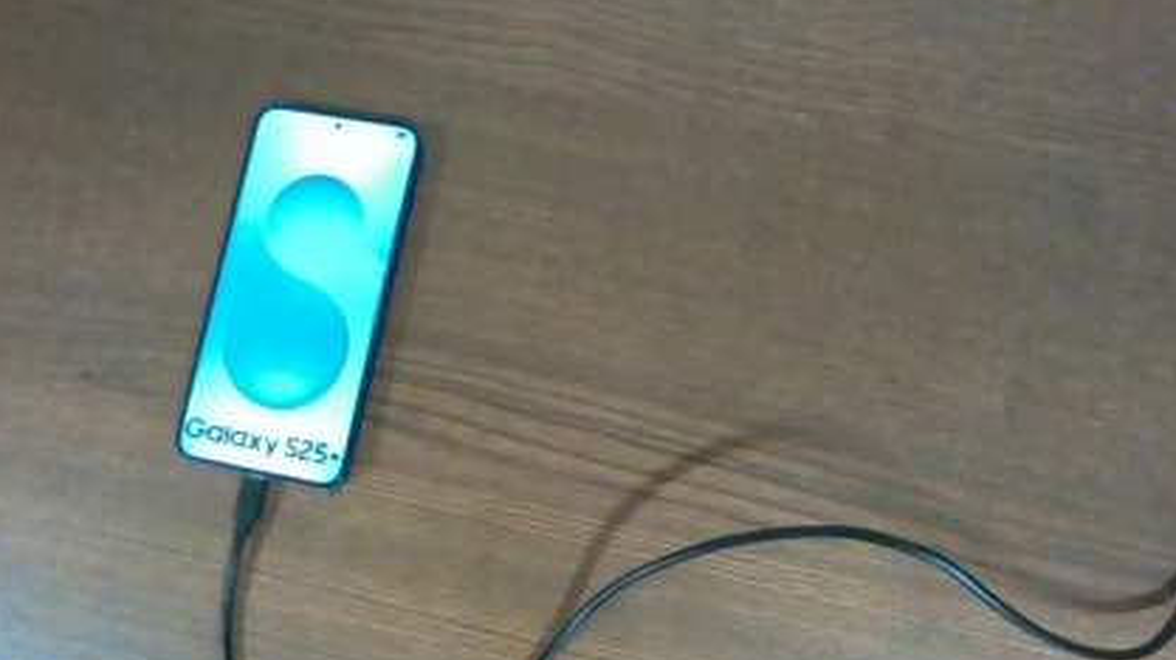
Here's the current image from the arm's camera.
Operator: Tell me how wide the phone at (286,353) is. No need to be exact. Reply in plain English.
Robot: My estimate is 0.08 meters.
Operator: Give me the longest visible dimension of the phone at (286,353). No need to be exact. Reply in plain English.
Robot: My estimate is 0.16 meters.
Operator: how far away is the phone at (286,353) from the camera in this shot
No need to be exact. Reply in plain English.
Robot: 0.38 meters or so.
